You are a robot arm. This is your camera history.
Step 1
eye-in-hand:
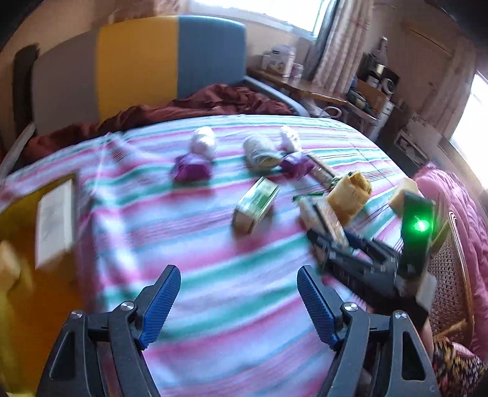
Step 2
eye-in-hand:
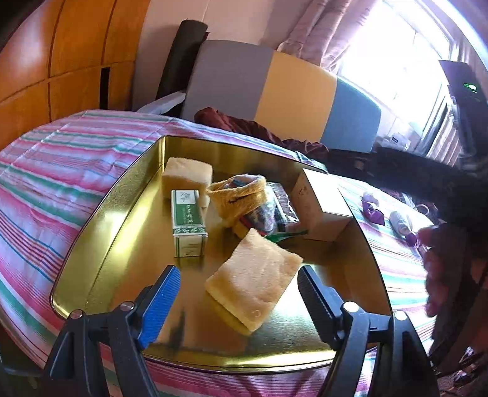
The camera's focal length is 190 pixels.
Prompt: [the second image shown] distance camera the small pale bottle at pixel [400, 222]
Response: 13.9 in

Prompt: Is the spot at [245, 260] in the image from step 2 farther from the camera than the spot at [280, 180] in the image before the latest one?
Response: no

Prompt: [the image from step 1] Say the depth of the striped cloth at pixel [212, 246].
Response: 8.1 in

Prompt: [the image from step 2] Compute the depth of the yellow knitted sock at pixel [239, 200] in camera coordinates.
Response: 7.3 in

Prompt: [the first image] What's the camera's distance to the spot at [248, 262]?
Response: 8.0 in

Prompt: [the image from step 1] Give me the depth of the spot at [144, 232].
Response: 7.9 in

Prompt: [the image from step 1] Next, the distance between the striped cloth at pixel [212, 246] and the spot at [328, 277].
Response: 5.7 in

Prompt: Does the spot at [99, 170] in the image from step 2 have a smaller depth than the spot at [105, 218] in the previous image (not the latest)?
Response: no

